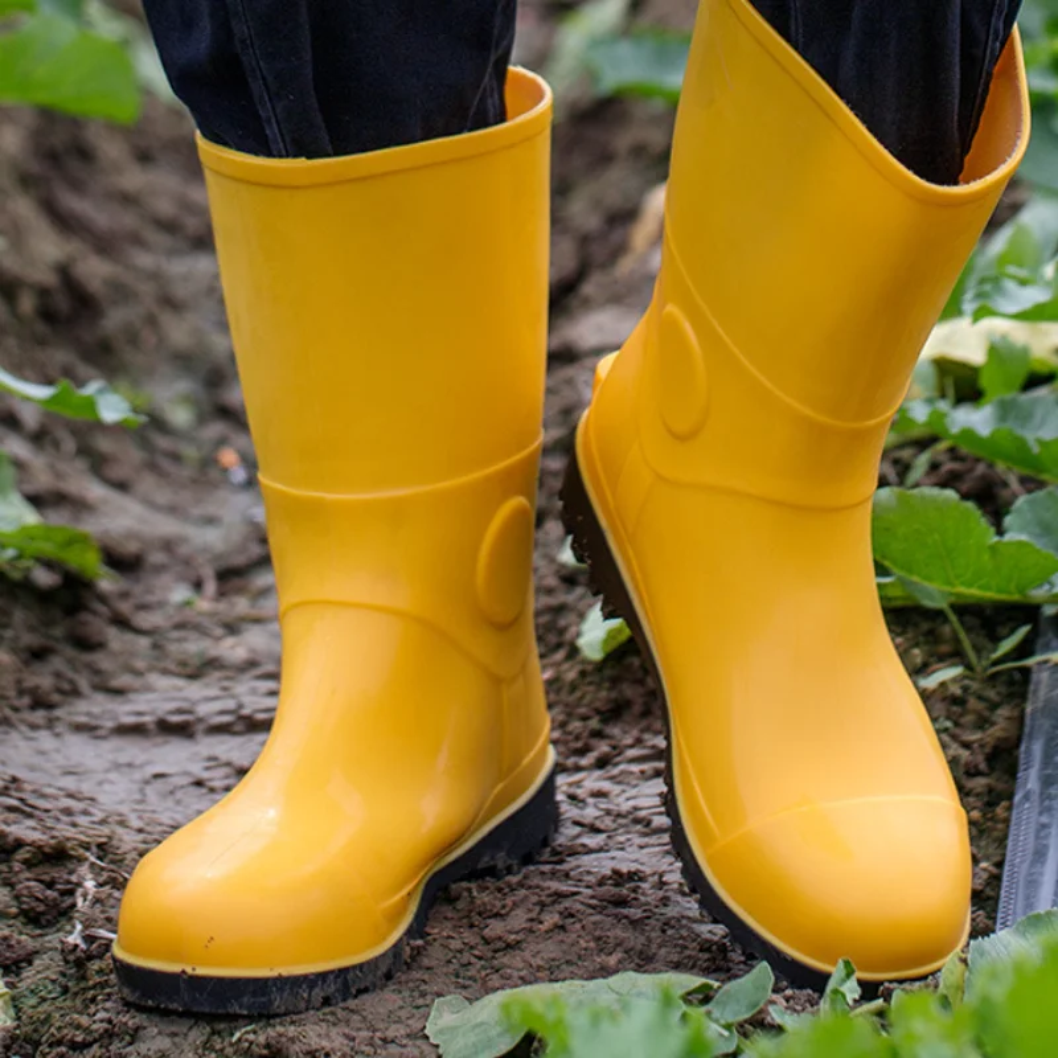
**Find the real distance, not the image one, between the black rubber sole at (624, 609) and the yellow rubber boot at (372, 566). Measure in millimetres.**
Roughly 103 millimetres.

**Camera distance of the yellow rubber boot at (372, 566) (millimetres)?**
Roughly 844 millimetres.

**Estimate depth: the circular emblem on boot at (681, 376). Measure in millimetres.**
Roughly 840 millimetres.

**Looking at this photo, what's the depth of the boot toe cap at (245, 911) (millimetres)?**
Roughly 781 millimetres.

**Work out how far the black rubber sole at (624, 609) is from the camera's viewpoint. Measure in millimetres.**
Roughly 892 millimetres.

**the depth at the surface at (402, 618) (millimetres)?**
Roughly 845 millimetres.

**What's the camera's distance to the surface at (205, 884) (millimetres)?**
Roughly 784 millimetres.

